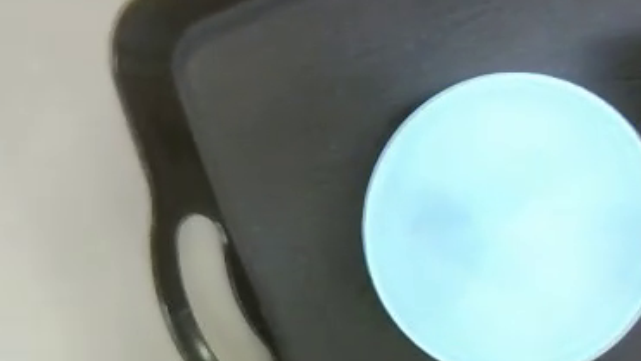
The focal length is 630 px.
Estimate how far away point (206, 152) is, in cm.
26.9
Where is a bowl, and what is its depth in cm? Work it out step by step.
Position in the image: (517, 227)
Opposite edges: (406, 118), (624, 335)
Size in the image = √((624 - 406)² + (335 - 118)²) = 308 px
Real size ≈ 12.6 cm
Depth = focal length × real size / size in the image = 630 × 12.6 / 308 = 25.8 cm
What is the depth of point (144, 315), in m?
0.281
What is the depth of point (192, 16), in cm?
25.5
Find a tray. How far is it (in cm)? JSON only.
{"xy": [192, 132], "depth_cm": 26.6}
